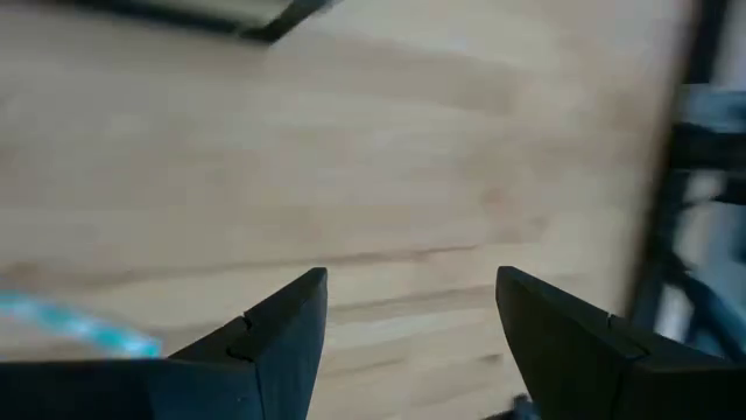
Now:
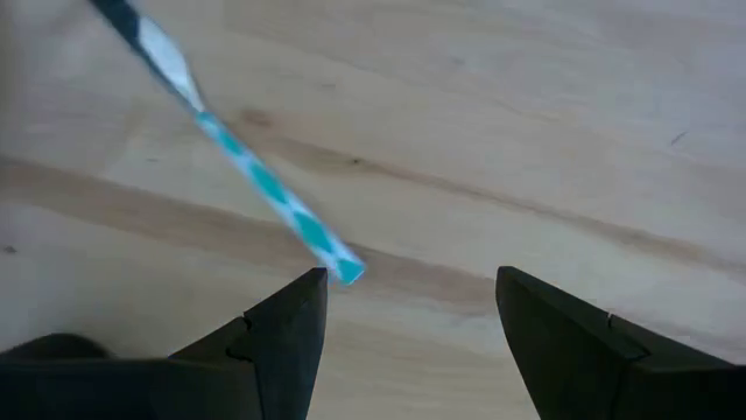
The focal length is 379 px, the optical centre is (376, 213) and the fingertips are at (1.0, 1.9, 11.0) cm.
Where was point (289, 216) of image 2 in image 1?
[82, 331]
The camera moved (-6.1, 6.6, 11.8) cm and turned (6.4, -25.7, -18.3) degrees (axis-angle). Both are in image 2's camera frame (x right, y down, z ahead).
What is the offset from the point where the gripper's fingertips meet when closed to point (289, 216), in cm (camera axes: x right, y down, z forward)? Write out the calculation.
Same point in image 1: (82, 331)
Lens distortion: small
With the camera's turn undone = (82, 331) rotated by (-6.4, 25.7, 18.3) degrees = (266, 291)
Parallax in y = 291 - 216 = 75 px
Pixels from centre = 291 - 213 = 78 px
Depth = (focal length * move down - pixels from centre * move ahead) / parallax = (379 * 6.6 - 78 * 11.8) / 75 = (2501.4 - 920.4) / 75 = 1581 / 75 = 21.1 cm
Right of the camera = (x - centre x) * depth / focal length = (289 - 376) * 21.1 / 379 = -4.8 cm
Down from the camera = (y - centre y) * depth / focal length = (216 - 213) * 21.1 / 379 = 0.2 cm
From the fingertips = (right, down, depth) - fingertips = (-4.8, 0.2, 21.1) - (1.0, 1.9, 11.0) = (-5.8, -1.7, 10.1) cm
Between the fingers? no
